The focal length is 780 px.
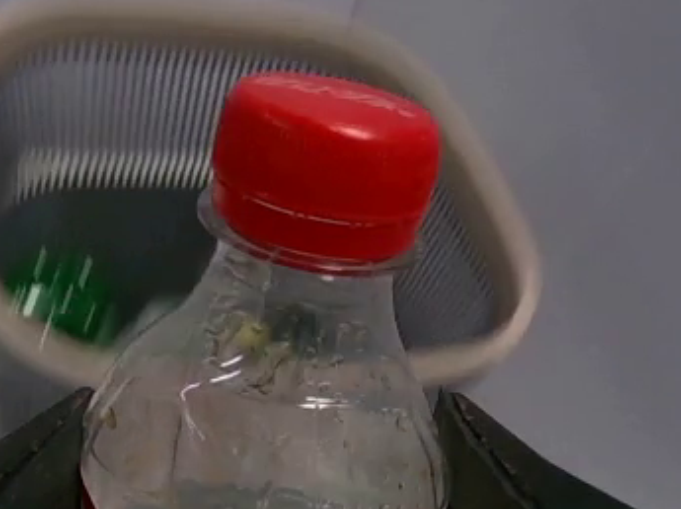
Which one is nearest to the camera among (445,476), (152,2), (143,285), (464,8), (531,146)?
(445,476)

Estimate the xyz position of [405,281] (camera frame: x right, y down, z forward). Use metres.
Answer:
(0.038, 0.016, 0.462)

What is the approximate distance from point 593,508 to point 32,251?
0.383 metres

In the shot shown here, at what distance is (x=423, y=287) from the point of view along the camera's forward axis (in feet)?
1.462

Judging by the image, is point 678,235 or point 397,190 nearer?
point 397,190

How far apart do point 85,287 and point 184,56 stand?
14.0cm

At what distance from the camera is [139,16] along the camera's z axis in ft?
1.361

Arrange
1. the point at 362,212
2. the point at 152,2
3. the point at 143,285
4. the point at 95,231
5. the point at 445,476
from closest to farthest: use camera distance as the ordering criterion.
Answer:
the point at 362,212, the point at 445,476, the point at 152,2, the point at 95,231, the point at 143,285

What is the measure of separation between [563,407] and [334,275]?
19.91 inches

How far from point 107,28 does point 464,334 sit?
244 millimetres

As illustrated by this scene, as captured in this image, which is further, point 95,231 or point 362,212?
point 95,231

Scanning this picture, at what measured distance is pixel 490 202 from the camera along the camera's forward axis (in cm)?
38.8

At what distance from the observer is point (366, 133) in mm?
97

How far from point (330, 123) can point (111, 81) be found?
36.4 centimetres

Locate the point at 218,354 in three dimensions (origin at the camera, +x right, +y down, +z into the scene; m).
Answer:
(-0.018, 0.014, 0.109)

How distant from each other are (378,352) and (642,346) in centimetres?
43.5

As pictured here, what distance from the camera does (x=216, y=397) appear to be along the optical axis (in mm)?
106

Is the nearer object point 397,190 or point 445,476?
point 397,190

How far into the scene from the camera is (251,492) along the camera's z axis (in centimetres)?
10.1

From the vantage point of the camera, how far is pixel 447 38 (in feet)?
2.274

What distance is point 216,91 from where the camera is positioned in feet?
1.525

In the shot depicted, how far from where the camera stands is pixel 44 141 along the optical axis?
0.416 metres

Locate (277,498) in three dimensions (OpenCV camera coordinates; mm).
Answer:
(-9, 33, 102)
